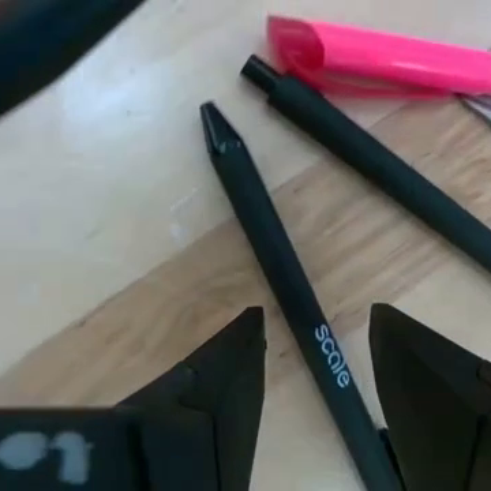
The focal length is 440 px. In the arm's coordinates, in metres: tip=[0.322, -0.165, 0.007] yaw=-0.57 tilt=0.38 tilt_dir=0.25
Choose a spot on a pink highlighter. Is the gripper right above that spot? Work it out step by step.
Pink highlighter: at (458, 68)
Going straight down, the gripper lands at: (311, 318)
Gap right in the image ≈ 0.041 m
Gap up in the image ≈ 0.068 m
Image right, in the arm's axes = (cos(yaw), sin(yaw)) = (cos(-0.57), sin(-0.57)) = (0.842, -0.540)
Image up, in the arm's axes = (-sin(yaw), cos(yaw)) = (0.540, 0.842)
Move = gap right × image right + gap up × image up = 0.041 × (0.842, -0.540) + 0.068 × (0.540, 0.842) = (0.071, 0.035) m
New position = tip + move = (0.322, -0.165) + (0.071, 0.035) = (0.393, -0.130) m
Distance to move = √(0.071² + 0.035²) = 0.079 m
Lined up (within 0.02 m)? 0.079 ≥ 0.02, so no
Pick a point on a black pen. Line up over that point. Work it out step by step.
Black pen: at (287, 273)
Going straight down, the gripper lands at: (311, 318)
Gap right in the image ≈ -0.007 m
Gap up in the image ≈ 0.012 m
Image right, in the arm's axes = (cos(yaw), sin(yaw)) = (cos(-0.57), sin(-0.57)) = (0.842, -0.540)
Image up, in the arm's axes = (-sin(yaw), cos(yaw)) = (0.540, 0.842)
Move = gap right × image right + gap up × image up = -0.007 × (0.842, -0.540) + 0.012 × (0.540, 0.842) = (0.001, 0.014) m
New position = tip + move = (0.322, -0.165) + (0.001, 0.014) = (0.323, -0.151) m
Distance to move = √(0.001² + 0.014²) = 0.014 m
Lined up before moving (within 0.02 m)? 0.014 < 0.02, so yes
